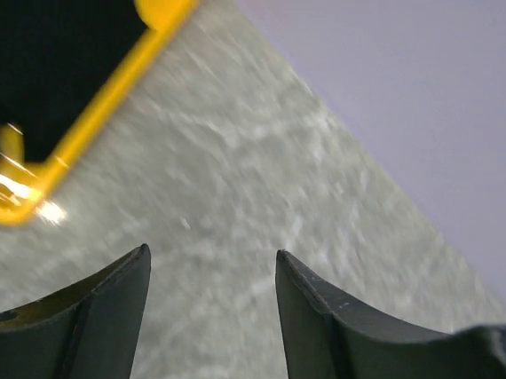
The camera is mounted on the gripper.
The approach-axis offset between the TCP and the yellow tray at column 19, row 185 is 12.8 centimetres.
Measured against the claw, the yellow tray lies left.
Laterally, the black cloth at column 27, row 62 lies away from the gripper tips by 15.8 centimetres left.
The forward distance from the fingertips along the gripper's axis to the black cloth is 19.0 centimetres.
